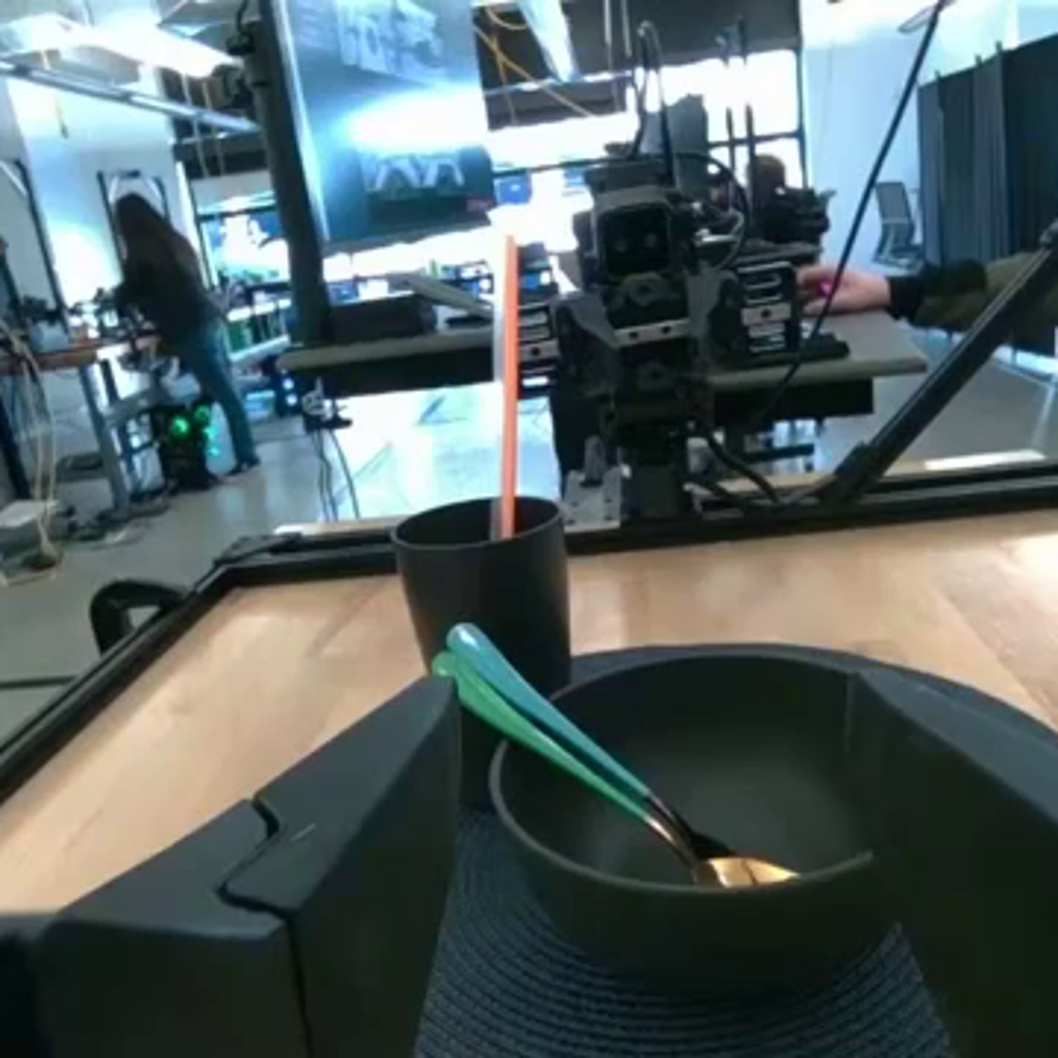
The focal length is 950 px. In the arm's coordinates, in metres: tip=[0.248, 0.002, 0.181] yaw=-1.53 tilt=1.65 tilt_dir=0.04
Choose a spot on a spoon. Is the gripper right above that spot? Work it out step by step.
Spoon: pixel (715, 865)
Spot straight below the gripper: below the picture
Offset right in the picture ≈ 0.025 m
Offset up in the picture ≈ 0.188 m
Picture right, in the arm's axes = (cos(yaw), sin(yaw)) = (cos(-1.53), sin(-1.53)) = (0.041, -0.999)
Picture up, in the arm's axes = (-sin(yaw), cos(yaw)) = (0.999, 0.041)
Move = offset right · picture right + offset up · picture up = 0.025 · (0.041, -0.999) + 0.188 · (0.999, 0.041) = (0.189, -0.017) m
Goal = tip + move = (0.248, 0.002) + (0.189, -0.017) = (0.437, -0.015) m
Distance to move = √(0.189² + (-0.017)²) = 0.190 m
Lined up (within 0.02 m)? 0.190 ≥ 0.02, so no
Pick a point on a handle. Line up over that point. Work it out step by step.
Handle: pixel (468, 642)
Spot straight below the gripper: below the picture
Offset right in the picture ≈ -0.056 m
Offset up in the picture ≈ 0.238 m
Picture right, in the arm's axes = (cos(yaw), sin(yaw)) = (cos(-1.53), sin(-1.53)) = (0.041, -0.999)
Picture up, in the arm's axes = (-sin(yaw), cos(yaw)) = (0.999, 0.041)
Move = offset right · picture right + offset up · picture up = -0.056 · (0.041, -0.999) + 0.238 · (0.999, 0.041) = (0.235, 0.066) m
Goal = tip + move = (0.248, 0.002) + (0.235, 0.066) = (0.483, 0.068) m
Distance to move = √(0.235² + 0.066²) = 0.244 m
Lined up already (within 0.02 m)? 0.244 ≥ 0.02, so no
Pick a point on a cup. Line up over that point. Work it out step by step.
Cup: pixel (480, 577)
Spot straight below the gripper: below the picture
Offset right in the picture ≈ -0.058 m
Offset up in the picture ≈ 0.314 m
Picture right, in the arm's axes = (cos(yaw), sin(yaw)) = (cos(-1.53), sin(-1.53)) = (0.041, -0.999)
Picture up, in the arm's axes = (-sin(yaw), cos(yaw)) = (0.999, 0.041)
Move = offset right · picture right + offset up · picture up = -0.058 · (0.041, -0.999) + 0.314 · (0.999, 0.041) = (0.311, 0.071) m
Goal = tip + move = (0.248, 0.002) + (0.311, 0.071) = (0.559, 0.073) m
Distance to move = √(0.311² + 0.071²) = 0.319 m
Lined up already (within 0.02 m)? 0.319 ≥ 0.02, so no
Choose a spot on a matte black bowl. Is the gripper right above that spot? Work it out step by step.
Matte black bowl: pixel (721, 724)
Spot straight below the gripper: below the picture
Offset right in the picture ≈ 0.038 m
Offset up in the picture ≈ 0.250 m
Picture right, in the arm's axes = (cos(yaw), sin(yaw)) = (cos(-1.53), sin(-1.53)) = (0.041, -0.999)
Picture up, in the arm's axes = (-sin(yaw), cos(yaw)) = (0.999, 0.041)
Move = offset right · picture right + offset up · picture up = 0.038 · (0.041, -0.999) + 0.250 · (0.999, 0.041) = (0.251, -0.028) m
Goal = tip + move = (0.248, 0.002) + (0.251, -0.028) = (0.499, -0.026) m
Distance to move = √(0.251² + (-0.028)²) = 0.253 m
Lined up (within 0.02 m)? 0.253 ≥ 0.02, so no
